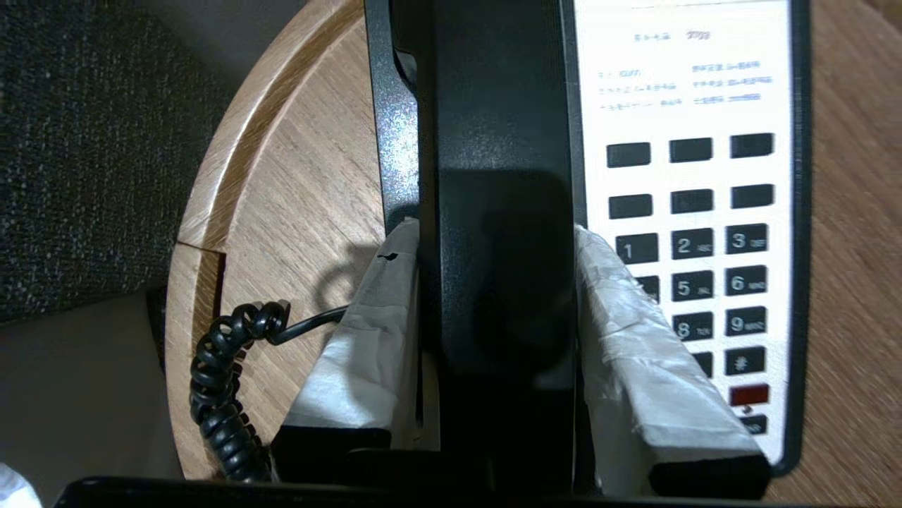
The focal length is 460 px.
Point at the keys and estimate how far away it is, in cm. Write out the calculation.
Location: (705, 282)
Opposite edges: (672, 287), (712, 284)
Apparent size = sqrt((712 - 672)^2 + (287 - 284)^2) = 40 px
True size: about 1.5 cm
Depth = focal length * true size / apparent size = 460 * 1.5 / 40 = 17.2 cm
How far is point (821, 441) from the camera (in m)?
0.212
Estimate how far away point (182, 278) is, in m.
0.193
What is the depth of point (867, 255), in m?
0.211
